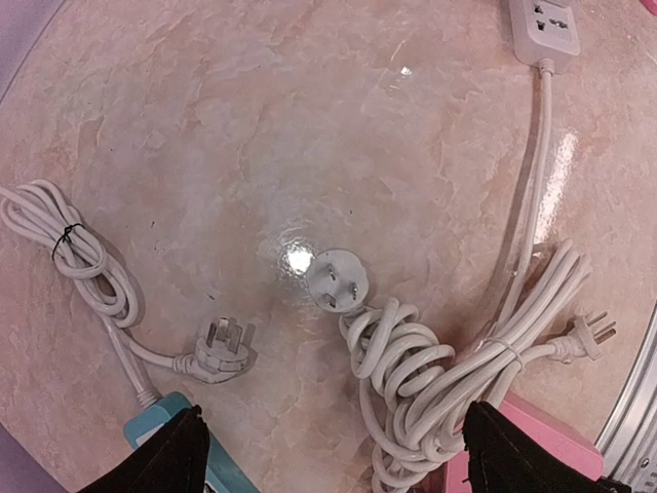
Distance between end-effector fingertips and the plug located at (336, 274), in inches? 4.2 in
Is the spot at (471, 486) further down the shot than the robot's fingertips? yes
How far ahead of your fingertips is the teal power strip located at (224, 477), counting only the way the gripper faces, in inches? 2.3 in
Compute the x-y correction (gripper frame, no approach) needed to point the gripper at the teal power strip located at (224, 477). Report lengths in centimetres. 7.5 cm to the left and 15.1 cm down
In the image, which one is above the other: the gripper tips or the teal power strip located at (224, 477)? the gripper tips
